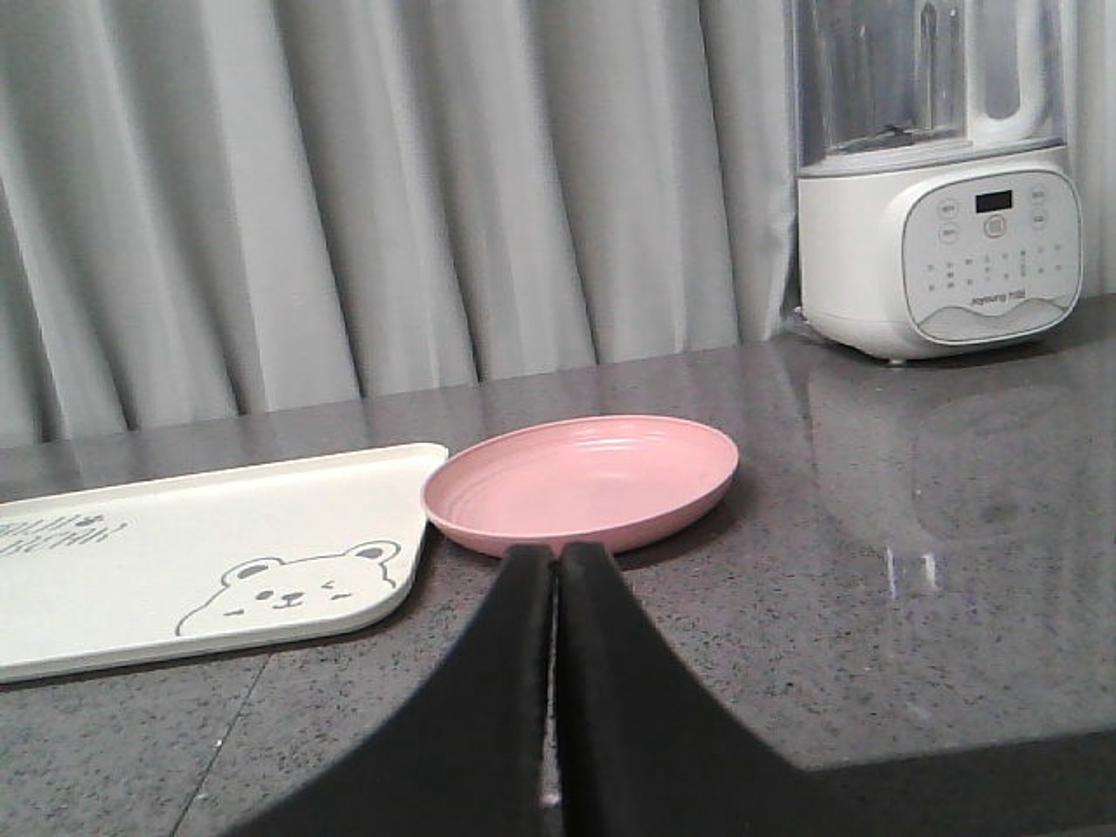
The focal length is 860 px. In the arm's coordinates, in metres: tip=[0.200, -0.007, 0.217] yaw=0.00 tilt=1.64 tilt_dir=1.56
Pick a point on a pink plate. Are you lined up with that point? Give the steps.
Pink plate: pixel (614, 480)
Where the gripper would land if it went straight down: below the picture
Gap right in the picture ~ 0.019 m
Gap up in the picture ~ 0.413 m
Picture right, in the arm's axes = (cos(yaw), sin(yaw)) = (cos(0.00), sin(0.00)) = (1.000, 0.000)
Picture up, in the arm's axes = (-sin(yaw), cos(yaw)) = (0.000, 1.000)
Move = gap right * picture right + gap up * picture up = 0.019 * (1.000, 0.000) + 0.413 * (0.000, 1.000) = (0.019, 0.413) m
Goal = tip + move = (0.200, -0.007) + (0.019, 0.413) = (0.219, 0.406) m
Length of the move = sqrt(0.019**2 + 0.413**2) = 0.413 m
Lined up (within 0.02 m)? 0.413 >= 0.02, so no
